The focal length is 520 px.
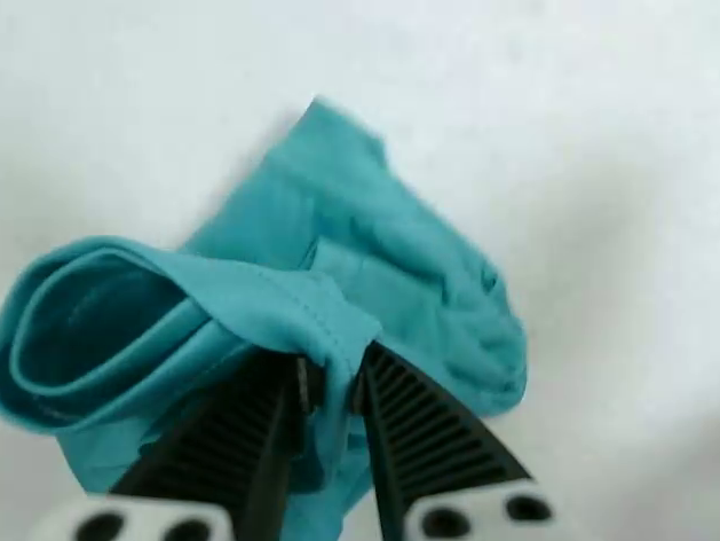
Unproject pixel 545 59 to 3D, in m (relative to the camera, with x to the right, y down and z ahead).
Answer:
(0.052, -0.059, 0.147)

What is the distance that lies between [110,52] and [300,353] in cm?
10.3

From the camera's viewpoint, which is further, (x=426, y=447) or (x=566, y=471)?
(x=566, y=471)

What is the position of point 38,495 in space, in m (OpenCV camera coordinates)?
(-0.140, 0.098, 0.225)

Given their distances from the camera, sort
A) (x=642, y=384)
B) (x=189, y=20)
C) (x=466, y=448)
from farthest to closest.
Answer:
(x=642, y=384) → (x=189, y=20) → (x=466, y=448)

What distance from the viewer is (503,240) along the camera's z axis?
0.553 ft

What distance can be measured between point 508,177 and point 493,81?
2.8cm

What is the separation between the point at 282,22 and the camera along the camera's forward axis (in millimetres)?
143

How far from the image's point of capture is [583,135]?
0.155 meters

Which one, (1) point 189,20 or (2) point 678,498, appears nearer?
(1) point 189,20

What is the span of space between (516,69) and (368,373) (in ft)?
0.316

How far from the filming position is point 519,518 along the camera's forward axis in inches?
3.04

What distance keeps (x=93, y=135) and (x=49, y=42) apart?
0.027 metres

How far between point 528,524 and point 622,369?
13.3 cm

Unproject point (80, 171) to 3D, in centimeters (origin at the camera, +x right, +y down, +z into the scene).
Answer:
(-8.7, -3.1, 16.1)

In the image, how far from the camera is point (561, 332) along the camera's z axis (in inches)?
7.15

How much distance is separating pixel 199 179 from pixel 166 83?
0.095 feet

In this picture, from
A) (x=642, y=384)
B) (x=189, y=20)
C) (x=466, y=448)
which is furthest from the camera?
(x=642, y=384)

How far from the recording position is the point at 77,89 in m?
0.151

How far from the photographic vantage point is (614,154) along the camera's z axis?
157 millimetres

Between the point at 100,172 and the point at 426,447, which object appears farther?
the point at 100,172

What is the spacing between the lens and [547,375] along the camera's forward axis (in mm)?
188

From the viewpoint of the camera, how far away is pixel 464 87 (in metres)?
0.150
